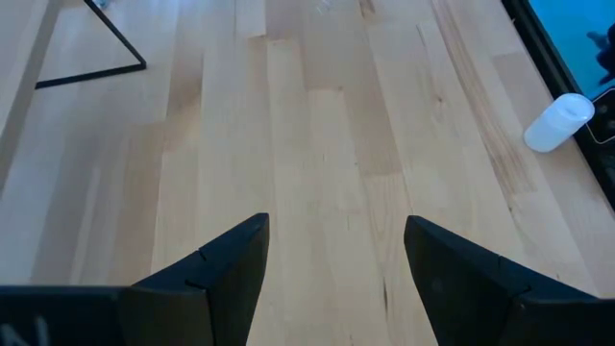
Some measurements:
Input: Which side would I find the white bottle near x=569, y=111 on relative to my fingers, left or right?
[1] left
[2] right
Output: 2
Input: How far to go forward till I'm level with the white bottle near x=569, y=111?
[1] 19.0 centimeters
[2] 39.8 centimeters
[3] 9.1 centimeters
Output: 1
